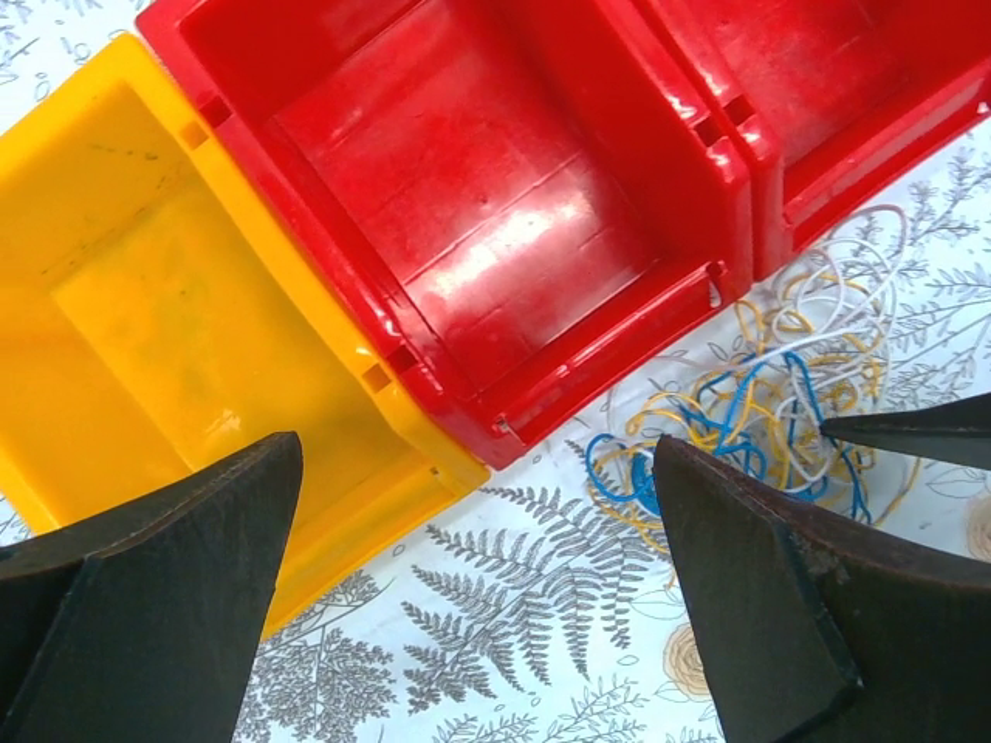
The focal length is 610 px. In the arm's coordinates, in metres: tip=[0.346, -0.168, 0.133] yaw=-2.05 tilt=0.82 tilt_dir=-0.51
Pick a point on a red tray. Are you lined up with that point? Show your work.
Red tray: at (514, 186)
Spot straight below the gripper: (475, 421)
Gap right in the picture ≈ 0.016 m
Gap up in the picture ≈ 0.091 m
Picture right, in the arm's axes = (cos(yaw), sin(yaw)) = (cos(-2.05), sin(-2.05)) = (-0.461, -0.887)
Picture up, in the arm's axes = (-sin(yaw), cos(yaw)) = (0.887, -0.461)
Move = gap right × picture right + gap up × picture up = 0.016 × (-0.461, -0.887) + 0.091 × (0.887, -0.461) = (0.073, -0.056) m
Target = tip + move = (0.346, -0.168) + (0.073, -0.056) = (0.419, -0.224) m
Distance to move = √(0.073² + (-0.056)²) = 0.092 m
Lined up (within 0.02 m)? 0.092 ≥ 0.02, so no
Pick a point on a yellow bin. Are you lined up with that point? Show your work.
Yellow bin: at (171, 332)
Spot straight below the gripper: (475, 421)
Gap right in the picture ≈ -0.128 m
Gap up in the picture ≈ 0.030 m
Picture right, in the arm's axes = (cos(yaw), sin(yaw)) = (cos(-2.05), sin(-2.05)) = (-0.461, -0.887)
Picture up, in the arm's axes = (-sin(yaw), cos(yaw)) = (0.887, -0.461)
Move = gap right × picture right + gap up × picture up = -0.128 × (-0.461, -0.887) + 0.030 × (0.887, -0.461) = (0.086, 0.100) m
Target = tip + move = (0.346, -0.168) + (0.086, 0.100) = (0.432, -0.068) m
Distance to move = √(0.086² + 0.100²) = 0.132 m
Lined up (within 0.02 m)? 0.132 ≥ 0.02, so no
